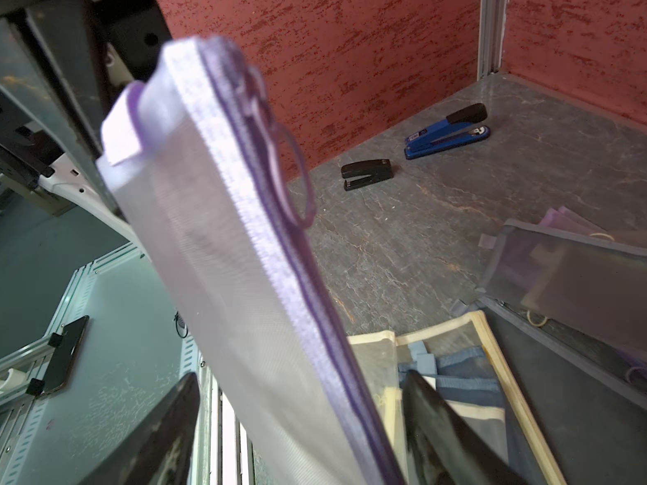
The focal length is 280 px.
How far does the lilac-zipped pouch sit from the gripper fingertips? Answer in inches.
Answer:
The lilac-zipped pouch is 3 inches away.
